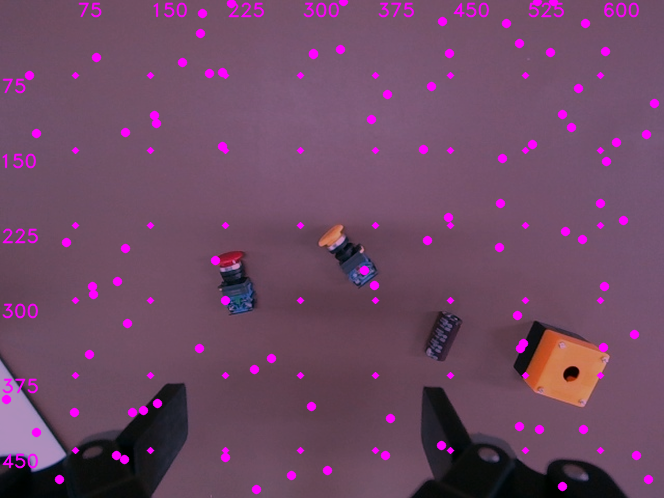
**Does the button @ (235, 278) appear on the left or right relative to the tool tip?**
Left.

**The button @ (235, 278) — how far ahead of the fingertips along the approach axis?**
14.0 in.

